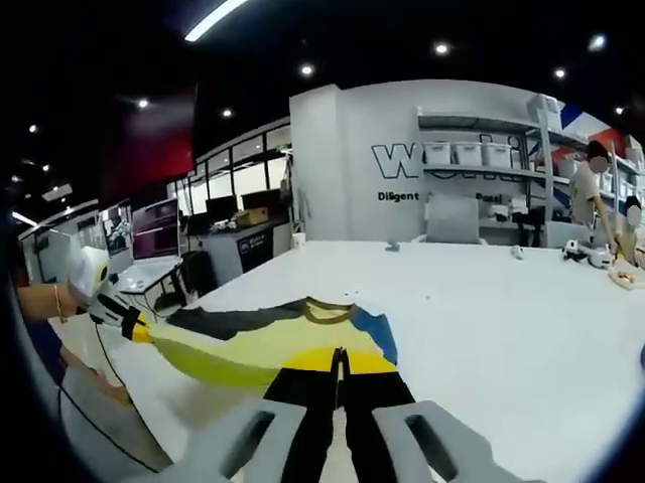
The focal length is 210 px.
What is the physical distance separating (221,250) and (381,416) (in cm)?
262.6

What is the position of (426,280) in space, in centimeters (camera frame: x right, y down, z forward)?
(31.2, 9.6, 65.3)

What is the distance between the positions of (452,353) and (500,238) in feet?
6.30

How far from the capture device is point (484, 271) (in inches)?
25.56

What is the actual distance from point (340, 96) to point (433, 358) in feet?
9.38

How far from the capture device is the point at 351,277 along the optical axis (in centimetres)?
74.2

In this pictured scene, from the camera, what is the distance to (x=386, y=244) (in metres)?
1.11

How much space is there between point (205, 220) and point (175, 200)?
8.110 ft

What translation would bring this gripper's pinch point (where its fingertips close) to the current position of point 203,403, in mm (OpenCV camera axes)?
(-229, 201, 115)

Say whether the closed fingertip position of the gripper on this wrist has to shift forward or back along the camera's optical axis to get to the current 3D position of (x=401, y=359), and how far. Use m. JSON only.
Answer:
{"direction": "forward", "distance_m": 0.216}

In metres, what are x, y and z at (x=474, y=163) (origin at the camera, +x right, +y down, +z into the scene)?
(1.354, -0.838, 1.588)

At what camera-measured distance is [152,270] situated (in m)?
0.54

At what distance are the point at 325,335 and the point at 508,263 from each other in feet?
2.67

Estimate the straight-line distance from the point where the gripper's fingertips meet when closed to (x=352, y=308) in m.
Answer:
0.42

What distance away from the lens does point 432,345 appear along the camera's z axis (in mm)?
363

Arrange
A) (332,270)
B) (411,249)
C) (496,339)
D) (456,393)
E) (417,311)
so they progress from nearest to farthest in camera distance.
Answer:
(456,393) → (496,339) → (417,311) → (332,270) → (411,249)

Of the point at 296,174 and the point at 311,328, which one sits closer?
the point at 311,328

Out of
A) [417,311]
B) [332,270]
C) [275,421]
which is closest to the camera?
[275,421]

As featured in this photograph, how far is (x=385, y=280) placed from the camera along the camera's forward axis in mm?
692

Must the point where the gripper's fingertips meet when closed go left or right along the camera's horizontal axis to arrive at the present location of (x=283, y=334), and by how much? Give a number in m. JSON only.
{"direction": "left", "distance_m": 0.119}

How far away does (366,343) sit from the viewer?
1.305 ft

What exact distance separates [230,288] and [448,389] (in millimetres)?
732

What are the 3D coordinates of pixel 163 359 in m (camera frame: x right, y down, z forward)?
(-0.385, 0.249, 0.327)

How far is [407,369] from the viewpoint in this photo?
12.47 inches

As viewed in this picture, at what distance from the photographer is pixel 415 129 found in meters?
1.98

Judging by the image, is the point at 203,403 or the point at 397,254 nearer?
the point at 203,403

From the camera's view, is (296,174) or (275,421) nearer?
(275,421)
